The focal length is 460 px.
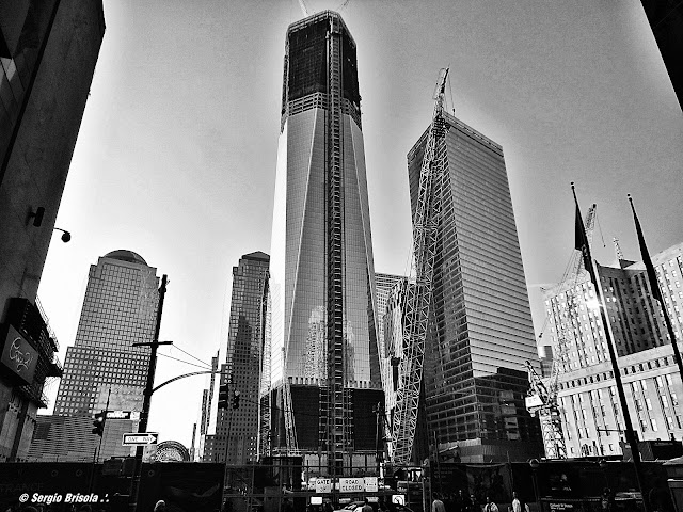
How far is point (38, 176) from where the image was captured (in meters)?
20.8

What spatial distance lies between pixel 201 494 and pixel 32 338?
477 inches

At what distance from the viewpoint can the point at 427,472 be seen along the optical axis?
32.4 meters

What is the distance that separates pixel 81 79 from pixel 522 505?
34.0 m

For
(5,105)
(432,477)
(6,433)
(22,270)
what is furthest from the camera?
(6,433)

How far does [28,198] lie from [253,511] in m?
28.7

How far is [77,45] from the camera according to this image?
23.9 metres

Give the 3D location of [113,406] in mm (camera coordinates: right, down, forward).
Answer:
(-11143, 7385, 22656)

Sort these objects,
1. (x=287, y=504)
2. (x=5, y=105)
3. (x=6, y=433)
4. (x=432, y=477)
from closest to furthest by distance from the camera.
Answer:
1. (x=5, y=105)
2. (x=432, y=477)
3. (x=287, y=504)
4. (x=6, y=433)

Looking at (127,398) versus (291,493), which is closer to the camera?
(127,398)

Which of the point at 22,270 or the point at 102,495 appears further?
the point at 102,495

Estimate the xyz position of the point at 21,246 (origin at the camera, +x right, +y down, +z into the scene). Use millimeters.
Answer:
(-14101, -400, 20438)

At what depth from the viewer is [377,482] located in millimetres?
41469

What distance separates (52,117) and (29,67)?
3563 mm

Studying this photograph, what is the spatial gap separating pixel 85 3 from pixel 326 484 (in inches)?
1520

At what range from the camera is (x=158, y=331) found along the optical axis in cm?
2222

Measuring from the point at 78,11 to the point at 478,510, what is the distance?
36.0 meters

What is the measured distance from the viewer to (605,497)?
2311 cm

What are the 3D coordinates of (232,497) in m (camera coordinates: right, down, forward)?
(-7.39, 16.34, 31.31)

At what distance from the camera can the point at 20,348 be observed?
20.3 metres

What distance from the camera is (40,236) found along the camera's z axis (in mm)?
22688

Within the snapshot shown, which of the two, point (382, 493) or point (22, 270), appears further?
point (382, 493)

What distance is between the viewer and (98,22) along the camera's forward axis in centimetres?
2750
